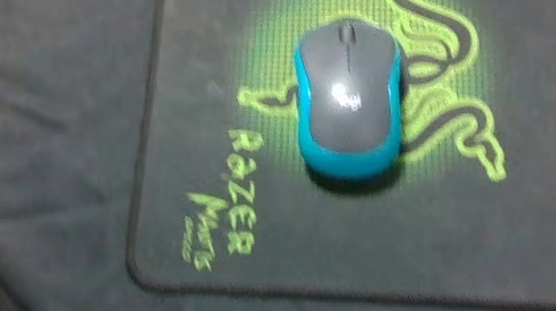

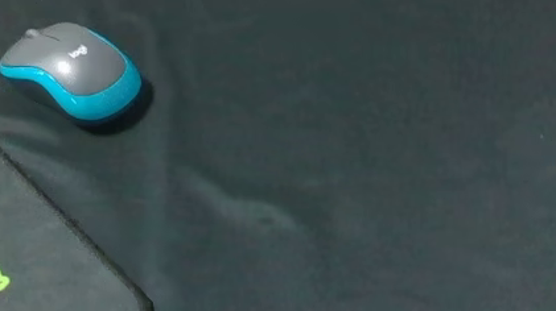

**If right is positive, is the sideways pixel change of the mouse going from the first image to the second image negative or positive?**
negative

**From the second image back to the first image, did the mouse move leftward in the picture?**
no

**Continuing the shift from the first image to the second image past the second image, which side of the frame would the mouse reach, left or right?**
left

